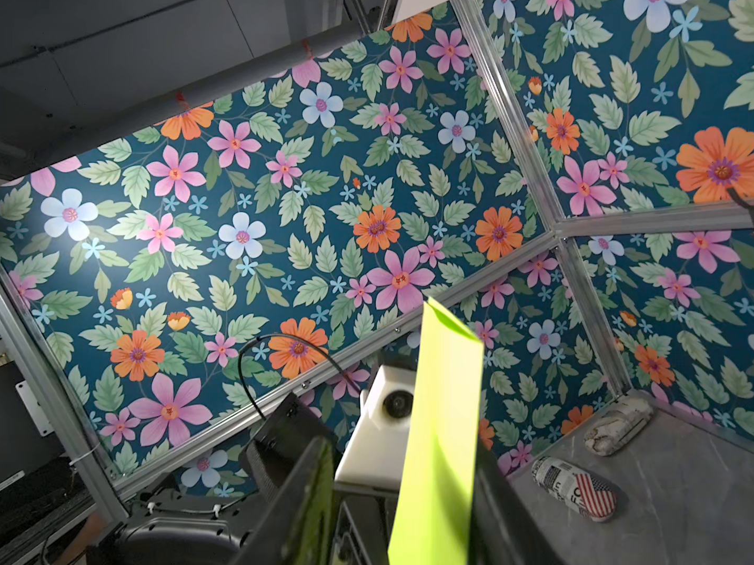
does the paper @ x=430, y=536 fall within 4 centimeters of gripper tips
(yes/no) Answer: Yes.
